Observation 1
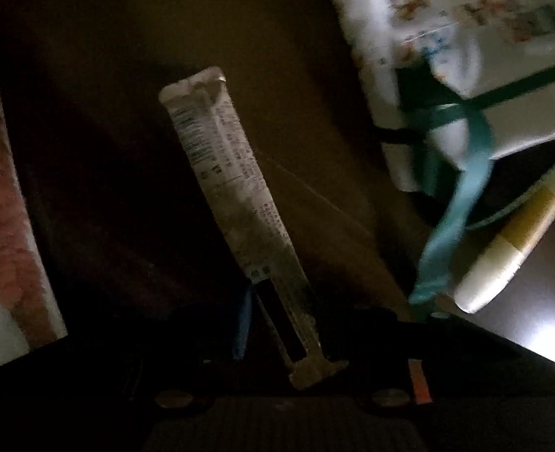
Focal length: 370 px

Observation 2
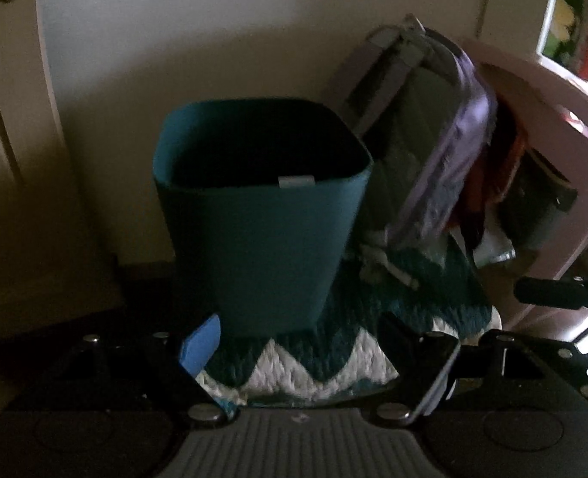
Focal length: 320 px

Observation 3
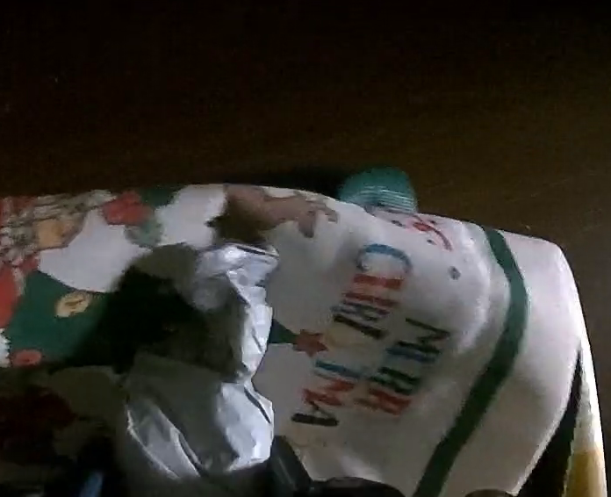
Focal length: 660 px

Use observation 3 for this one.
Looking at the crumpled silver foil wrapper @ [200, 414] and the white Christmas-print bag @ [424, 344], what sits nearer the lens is the crumpled silver foil wrapper.
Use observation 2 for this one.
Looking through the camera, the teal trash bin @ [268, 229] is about 30.0 cm away.
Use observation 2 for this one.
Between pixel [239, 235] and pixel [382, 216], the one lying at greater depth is pixel [382, 216].
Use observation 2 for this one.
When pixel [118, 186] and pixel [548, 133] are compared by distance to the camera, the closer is pixel [548, 133].
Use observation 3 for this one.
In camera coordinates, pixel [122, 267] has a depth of 13.1 cm.
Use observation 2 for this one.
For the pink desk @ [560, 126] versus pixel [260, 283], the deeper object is the pink desk @ [560, 126].
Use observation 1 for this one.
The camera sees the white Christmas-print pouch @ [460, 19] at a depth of 12.9 cm.
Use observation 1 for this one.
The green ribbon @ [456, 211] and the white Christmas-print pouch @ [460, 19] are 8.5 cm apart.
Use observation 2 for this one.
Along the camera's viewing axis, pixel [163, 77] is 57.6 cm out.
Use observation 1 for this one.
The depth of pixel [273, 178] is 17.6 cm.
